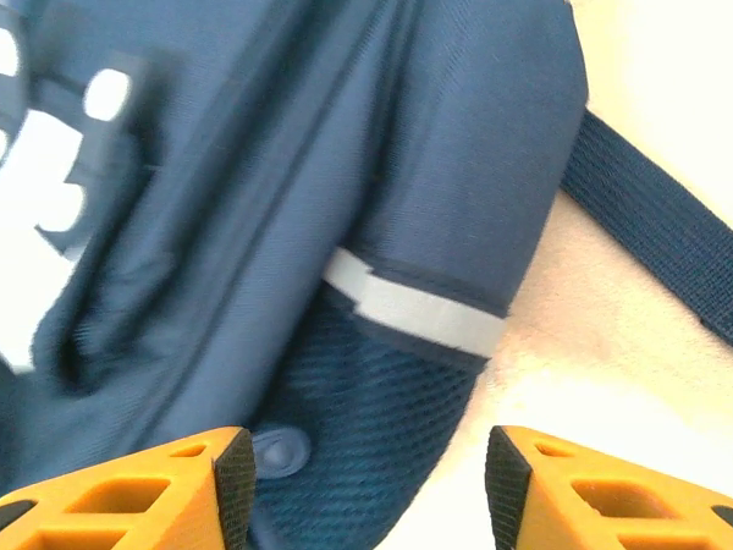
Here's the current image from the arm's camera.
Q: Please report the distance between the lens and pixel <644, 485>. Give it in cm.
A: approximately 6.8 centimeters
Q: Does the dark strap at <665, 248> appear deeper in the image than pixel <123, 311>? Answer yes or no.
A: yes
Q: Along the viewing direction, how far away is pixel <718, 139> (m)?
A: approximately 0.146 meters
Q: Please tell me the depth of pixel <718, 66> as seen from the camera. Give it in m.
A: approximately 0.148 meters
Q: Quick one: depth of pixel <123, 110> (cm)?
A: approximately 12.8 centimeters
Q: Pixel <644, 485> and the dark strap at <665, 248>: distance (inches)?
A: approximately 4.0 inches
